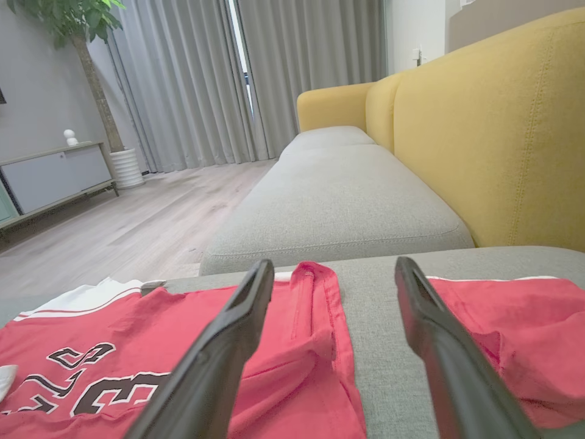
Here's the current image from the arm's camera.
Work out how far point [528, 172] is from the camera's viewpoint.
44.3 cm.

Work out whether the yellow backrest located at [548, 121] or point [157, 74] is the more distant one.
Point [157, 74].

Guess how far point [536, 260] is from the lens.
34.5 cm.

Which is more close to camera, point [115, 360] or point [461, 22]?
Point [115, 360].

What's the camera depth reading for point [492, 393]?
5.3 cm.

Guess how far point [134, 106] is from the lens.
367.3 cm.

What's the spatial distance between the yellow backrest located at [548, 121] and point [461, 22]?
119.9 cm.

